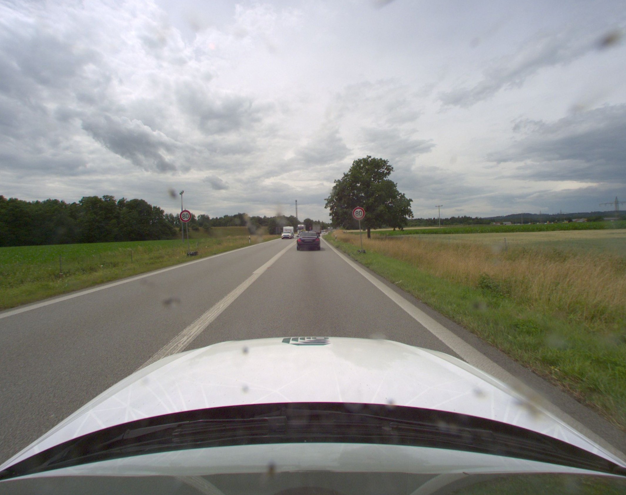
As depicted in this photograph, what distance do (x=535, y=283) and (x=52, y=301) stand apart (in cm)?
1097

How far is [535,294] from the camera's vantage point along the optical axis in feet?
21.2

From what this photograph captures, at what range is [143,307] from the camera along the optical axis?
5888 millimetres

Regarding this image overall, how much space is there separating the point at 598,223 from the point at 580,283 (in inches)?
2397

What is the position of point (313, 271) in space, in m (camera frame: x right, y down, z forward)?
(0.00, 0.86, 10.70)

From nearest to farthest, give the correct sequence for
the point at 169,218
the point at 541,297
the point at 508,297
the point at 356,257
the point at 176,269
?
the point at 541,297, the point at 508,297, the point at 176,269, the point at 356,257, the point at 169,218

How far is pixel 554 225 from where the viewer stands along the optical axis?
51.7 m

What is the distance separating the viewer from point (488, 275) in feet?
28.1

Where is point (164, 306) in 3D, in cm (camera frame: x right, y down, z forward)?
(-310, 119, 592)

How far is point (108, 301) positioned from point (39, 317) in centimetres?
124

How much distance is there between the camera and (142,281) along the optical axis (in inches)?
356

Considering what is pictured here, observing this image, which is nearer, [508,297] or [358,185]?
[508,297]

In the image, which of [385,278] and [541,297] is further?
[385,278]

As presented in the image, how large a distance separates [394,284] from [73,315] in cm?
728

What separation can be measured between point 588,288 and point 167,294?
30.8 ft

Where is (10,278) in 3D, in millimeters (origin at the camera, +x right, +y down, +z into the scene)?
(-12924, 1299, 11788)

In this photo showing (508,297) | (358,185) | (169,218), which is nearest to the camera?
(508,297)

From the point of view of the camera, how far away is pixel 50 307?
19.5ft

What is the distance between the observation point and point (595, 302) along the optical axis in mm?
5559

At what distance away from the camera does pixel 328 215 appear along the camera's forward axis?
44.1 m

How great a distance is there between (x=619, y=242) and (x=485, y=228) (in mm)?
35845

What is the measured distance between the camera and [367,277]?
9119 mm

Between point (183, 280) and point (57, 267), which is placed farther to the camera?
point (57, 267)
